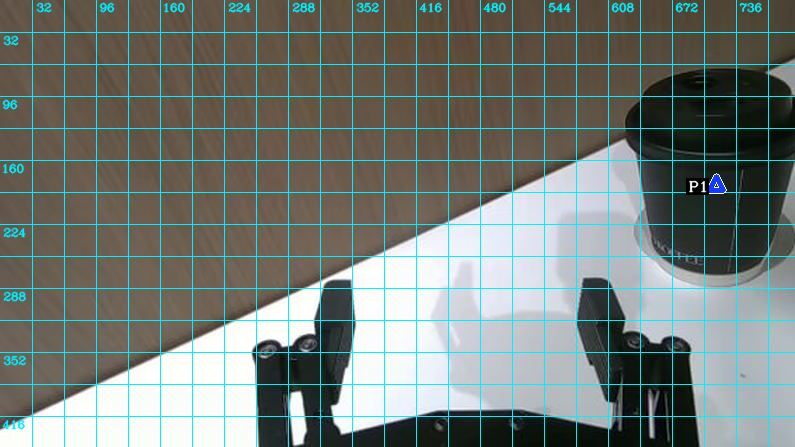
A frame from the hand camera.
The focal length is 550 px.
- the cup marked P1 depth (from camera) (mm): 269
